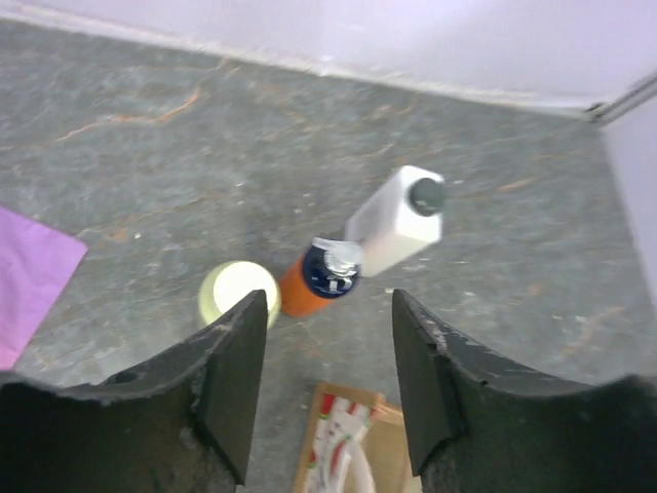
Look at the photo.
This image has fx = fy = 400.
gripper proximity winner the dark cap vs the pink-purple garment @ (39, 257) - The dark cap.
closest to fingertips between the orange bottle @ (324, 274) and the white rectangular bottle @ (397, 223) - The orange bottle.
